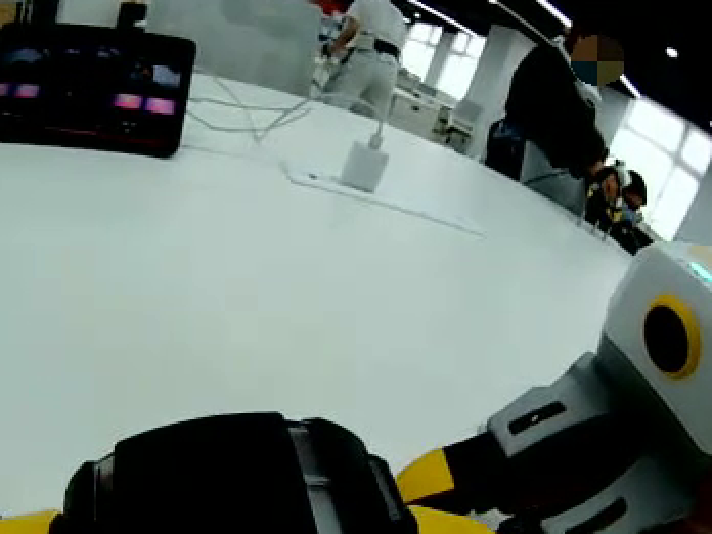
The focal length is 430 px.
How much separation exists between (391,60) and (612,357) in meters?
2.587

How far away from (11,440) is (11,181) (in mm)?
243

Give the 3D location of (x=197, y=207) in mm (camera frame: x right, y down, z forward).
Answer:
(-124, -49, 326)

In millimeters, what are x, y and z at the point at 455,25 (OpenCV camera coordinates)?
(1748, -3715, 5892)

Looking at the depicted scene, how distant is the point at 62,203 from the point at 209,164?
0.583ft

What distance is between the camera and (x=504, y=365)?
31.9cm

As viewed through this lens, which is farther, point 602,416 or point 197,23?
point 197,23

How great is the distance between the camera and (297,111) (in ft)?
2.697

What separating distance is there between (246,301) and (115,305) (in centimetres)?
7.8

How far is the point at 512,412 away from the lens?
0.551ft

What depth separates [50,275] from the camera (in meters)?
0.196

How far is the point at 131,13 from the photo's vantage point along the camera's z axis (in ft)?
10.497

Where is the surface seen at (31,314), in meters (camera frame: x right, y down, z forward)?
(-0.157, 0.020, 0.168)

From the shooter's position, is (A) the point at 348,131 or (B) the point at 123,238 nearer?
(B) the point at 123,238

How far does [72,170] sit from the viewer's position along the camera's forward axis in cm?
30.4

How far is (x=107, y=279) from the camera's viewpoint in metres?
0.215

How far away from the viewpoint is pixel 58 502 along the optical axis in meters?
0.107

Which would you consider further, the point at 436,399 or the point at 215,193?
the point at 215,193

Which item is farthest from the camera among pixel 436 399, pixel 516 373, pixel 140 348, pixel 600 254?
pixel 600 254

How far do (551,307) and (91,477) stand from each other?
0.498m

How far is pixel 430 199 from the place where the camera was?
24.58 inches

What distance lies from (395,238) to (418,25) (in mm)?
6834

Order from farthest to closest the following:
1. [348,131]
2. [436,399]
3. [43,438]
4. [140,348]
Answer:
[348,131] > [436,399] > [140,348] > [43,438]
